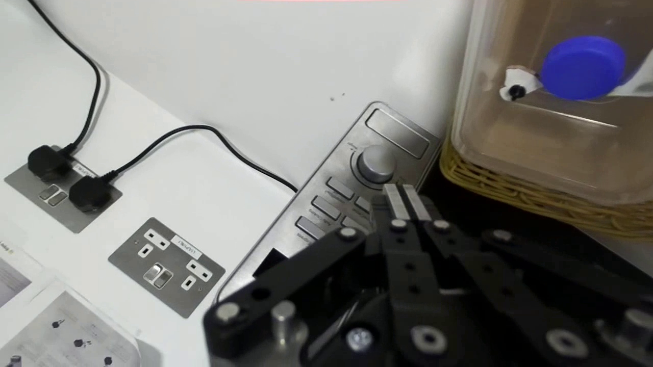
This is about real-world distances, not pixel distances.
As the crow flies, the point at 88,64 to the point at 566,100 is 749 mm.
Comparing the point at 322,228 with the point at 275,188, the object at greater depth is the point at 275,188.
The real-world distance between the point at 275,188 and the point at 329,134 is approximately 196 mm.
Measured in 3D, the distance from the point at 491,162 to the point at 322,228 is 131 mm.
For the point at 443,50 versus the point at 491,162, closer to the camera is the point at 491,162.
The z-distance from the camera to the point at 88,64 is 653 mm.
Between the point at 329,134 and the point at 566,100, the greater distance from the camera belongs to the point at 329,134.
